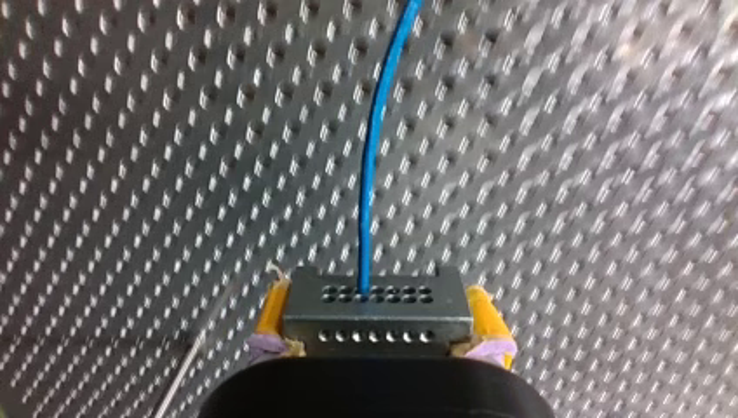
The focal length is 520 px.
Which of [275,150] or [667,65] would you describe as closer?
[667,65]

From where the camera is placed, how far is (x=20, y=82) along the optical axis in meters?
0.28

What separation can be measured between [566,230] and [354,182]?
118 mm

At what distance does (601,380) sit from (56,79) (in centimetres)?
36.6

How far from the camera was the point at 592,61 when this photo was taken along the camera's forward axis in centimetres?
23.5

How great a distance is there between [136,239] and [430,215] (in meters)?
0.18

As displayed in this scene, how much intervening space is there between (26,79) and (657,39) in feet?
1.00

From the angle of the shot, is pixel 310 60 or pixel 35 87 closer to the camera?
pixel 310 60

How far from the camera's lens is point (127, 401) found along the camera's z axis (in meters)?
0.42

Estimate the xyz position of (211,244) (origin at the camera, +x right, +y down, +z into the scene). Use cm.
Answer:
(-9.7, 1.3, 31.9)

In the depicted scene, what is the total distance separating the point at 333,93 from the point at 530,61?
0.305ft

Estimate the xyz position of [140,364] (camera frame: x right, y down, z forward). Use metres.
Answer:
(-0.172, 0.105, 0.391)

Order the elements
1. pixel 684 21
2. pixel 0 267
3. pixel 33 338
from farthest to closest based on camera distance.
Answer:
pixel 33 338 → pixel 0 267 → pixel 684 21

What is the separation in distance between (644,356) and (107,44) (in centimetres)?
35.1

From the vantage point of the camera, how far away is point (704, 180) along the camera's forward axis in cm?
25.9

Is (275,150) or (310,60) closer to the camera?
(310,60)

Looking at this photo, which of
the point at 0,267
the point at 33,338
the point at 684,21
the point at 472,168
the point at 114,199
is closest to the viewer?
the point at 684,21

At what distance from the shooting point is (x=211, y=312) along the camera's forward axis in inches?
13.86

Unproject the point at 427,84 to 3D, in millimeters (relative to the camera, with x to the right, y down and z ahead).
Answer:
(27, -66, 250)

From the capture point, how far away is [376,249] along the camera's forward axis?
306 millimetres

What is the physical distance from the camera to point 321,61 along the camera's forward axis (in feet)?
0.82

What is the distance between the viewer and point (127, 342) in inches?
14.92

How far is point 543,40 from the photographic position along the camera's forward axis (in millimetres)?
233
